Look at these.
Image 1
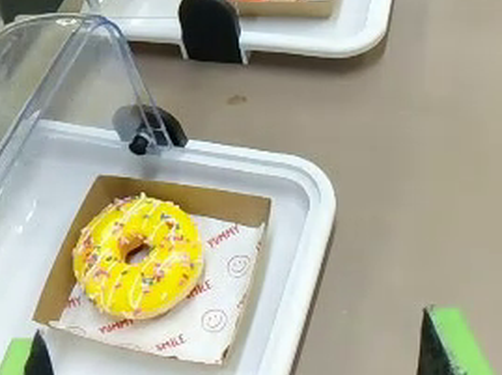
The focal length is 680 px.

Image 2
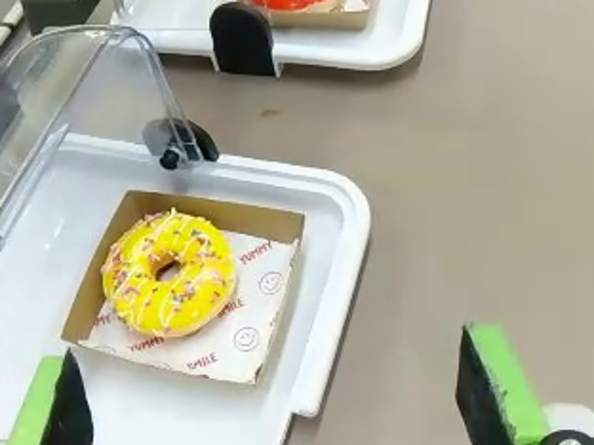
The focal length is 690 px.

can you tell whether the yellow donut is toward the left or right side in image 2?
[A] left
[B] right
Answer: [A] left
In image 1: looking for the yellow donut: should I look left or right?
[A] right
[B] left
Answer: [B] left
